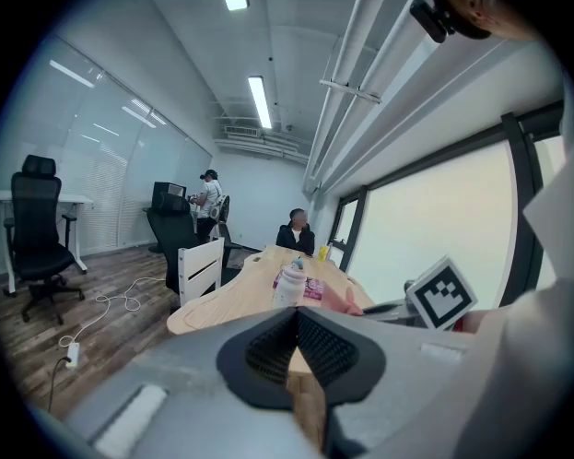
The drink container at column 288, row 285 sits 13.0 in from the camera.
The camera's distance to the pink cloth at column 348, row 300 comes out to 8.4 in.
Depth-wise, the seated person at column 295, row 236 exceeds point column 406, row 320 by 62.0 in.
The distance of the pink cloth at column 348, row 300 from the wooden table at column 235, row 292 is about 15.2 in.
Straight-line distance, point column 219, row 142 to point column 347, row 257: 162.9 in.
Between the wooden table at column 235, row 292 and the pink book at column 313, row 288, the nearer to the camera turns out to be the wooden table.
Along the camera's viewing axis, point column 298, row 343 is 3.7 in out.
